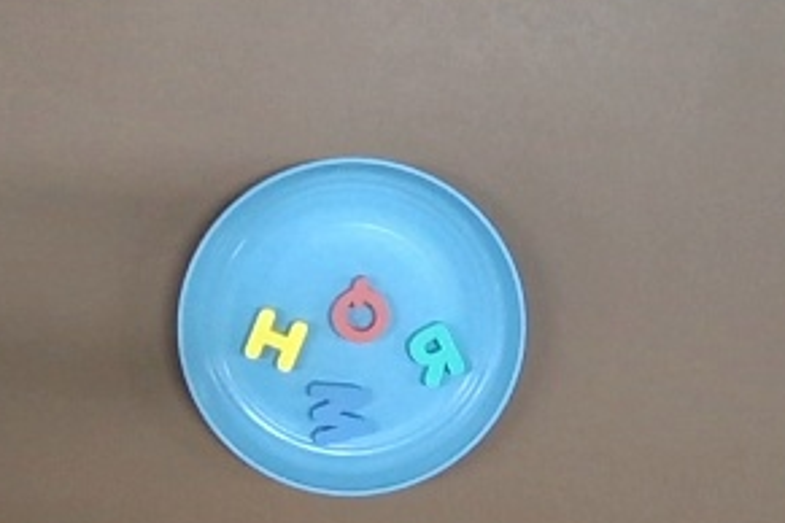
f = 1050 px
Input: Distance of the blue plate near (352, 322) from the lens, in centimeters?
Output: Approximately 60.7 cm
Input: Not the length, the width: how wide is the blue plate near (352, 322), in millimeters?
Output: Approximately 196 mm
